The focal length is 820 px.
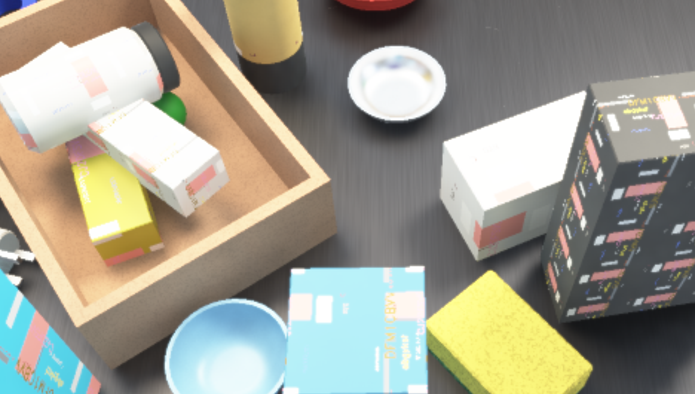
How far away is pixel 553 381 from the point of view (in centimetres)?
55.0

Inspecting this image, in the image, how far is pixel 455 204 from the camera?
25.71 inches

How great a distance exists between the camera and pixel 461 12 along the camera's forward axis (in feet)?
2.649

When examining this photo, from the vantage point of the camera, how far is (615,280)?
0.566 m

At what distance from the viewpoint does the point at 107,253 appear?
653 millimetres

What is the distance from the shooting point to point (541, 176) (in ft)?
1.972

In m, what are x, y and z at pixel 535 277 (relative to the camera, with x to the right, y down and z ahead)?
(0.150, 0.064, 0.641)

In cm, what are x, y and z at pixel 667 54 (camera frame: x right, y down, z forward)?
(30.7, -13.7, 76.3)

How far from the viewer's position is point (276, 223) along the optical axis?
24.12 inches

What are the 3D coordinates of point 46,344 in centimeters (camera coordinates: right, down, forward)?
(-18.5, 9.2, 52.9)

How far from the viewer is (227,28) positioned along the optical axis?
2.658 ft

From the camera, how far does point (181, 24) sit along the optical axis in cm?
72.1
